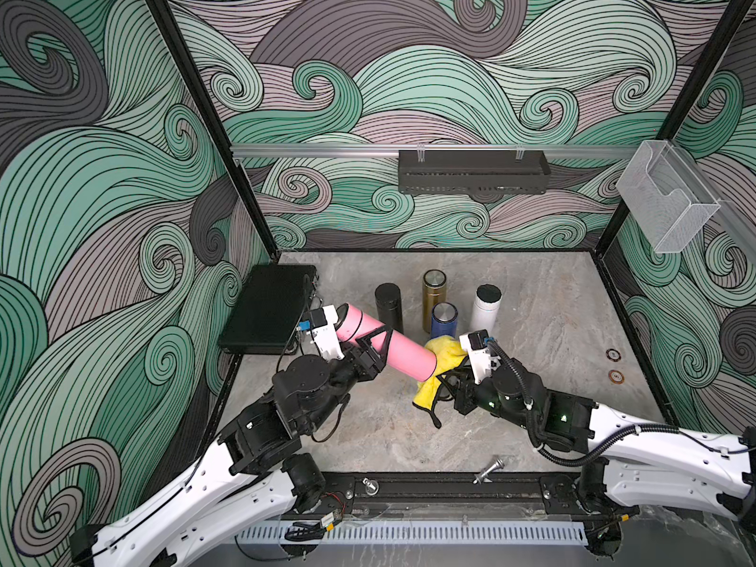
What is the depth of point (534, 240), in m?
1.256
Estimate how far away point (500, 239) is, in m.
1.250
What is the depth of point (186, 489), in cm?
43.4
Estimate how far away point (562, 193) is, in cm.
111.1
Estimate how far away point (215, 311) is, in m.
0.948
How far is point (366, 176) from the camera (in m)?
1.061
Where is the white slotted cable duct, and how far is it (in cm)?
(228, 533), 55.0 cm
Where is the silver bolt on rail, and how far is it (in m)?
(484, 476), 0.765 m
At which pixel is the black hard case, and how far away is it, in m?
(259, 289), 1.053 m
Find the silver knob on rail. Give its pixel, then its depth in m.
(372, 488), 0.725 m
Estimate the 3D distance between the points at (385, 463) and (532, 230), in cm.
87.7
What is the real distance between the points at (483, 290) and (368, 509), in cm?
54.4
